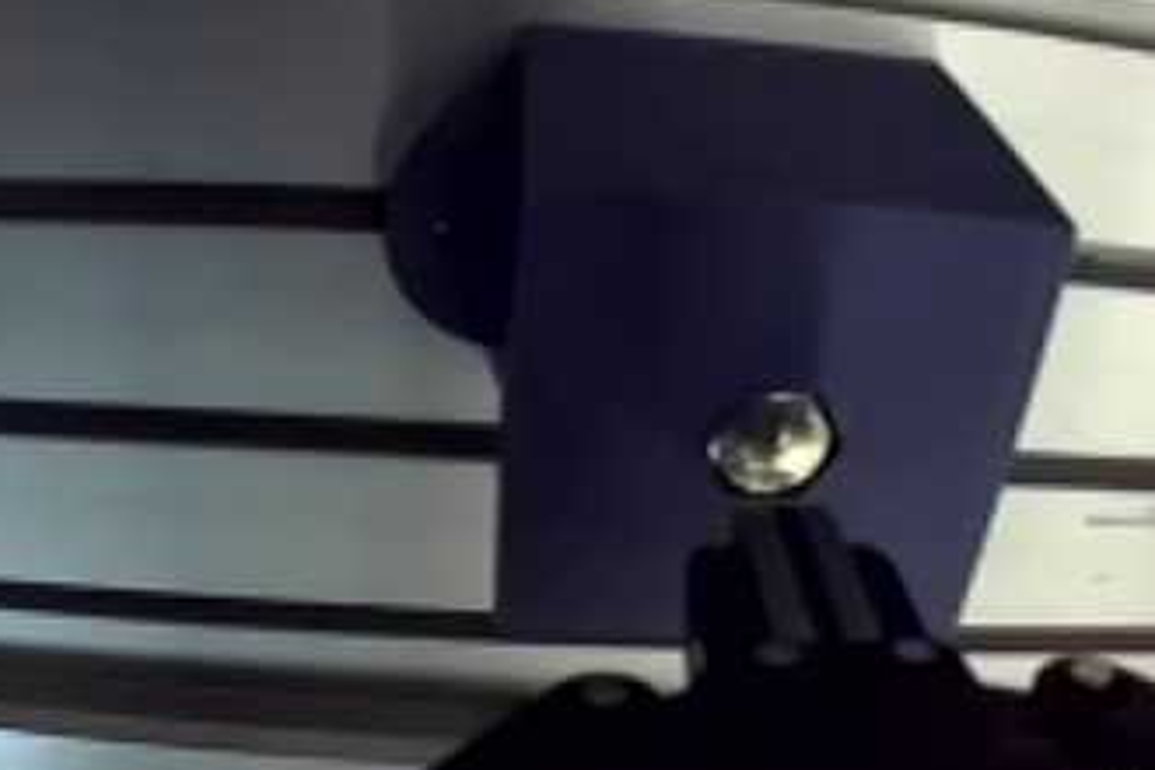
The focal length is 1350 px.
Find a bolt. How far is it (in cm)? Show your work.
Position in the image: (771, 446)
Opposite edges: (731, 486), (818, 399)
Size in the image = sqrt((818 - 731)**2 + (486 - 399)**2) = 123 px
Physical size ~ 1.8 cm
Distance = focal length * physical size / size in the image = 1350 * 1.8 / 123 = 19.8 cm
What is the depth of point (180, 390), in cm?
26.3
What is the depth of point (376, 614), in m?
0.304
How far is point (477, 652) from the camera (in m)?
0.305
